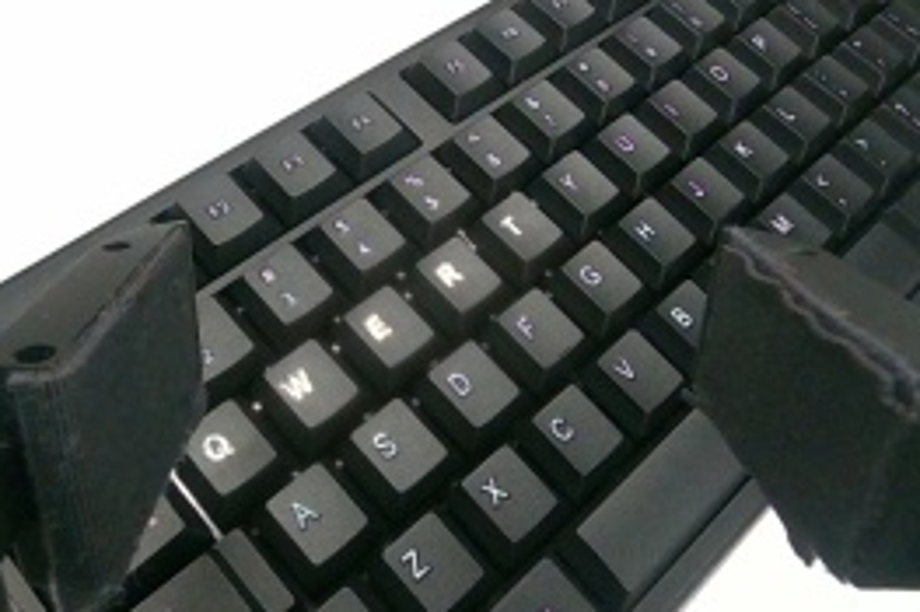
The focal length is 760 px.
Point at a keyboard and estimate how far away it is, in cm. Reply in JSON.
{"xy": [463, 498], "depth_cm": 13.5}
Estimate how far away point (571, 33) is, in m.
0.187
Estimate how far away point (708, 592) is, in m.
0.151
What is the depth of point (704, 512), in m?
0.141
